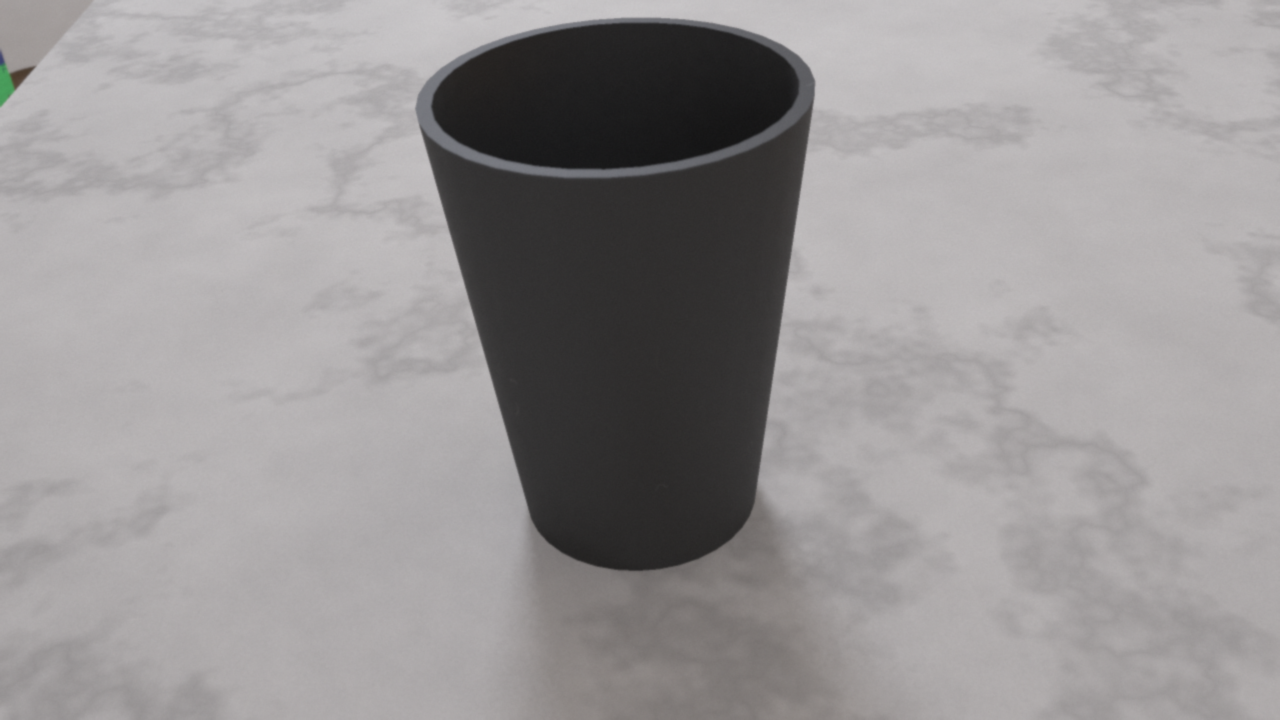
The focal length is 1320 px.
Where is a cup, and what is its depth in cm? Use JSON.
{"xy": [626, 266], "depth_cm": 23.4}
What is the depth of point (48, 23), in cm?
327.0
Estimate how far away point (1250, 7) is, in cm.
54.6
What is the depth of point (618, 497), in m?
0.274
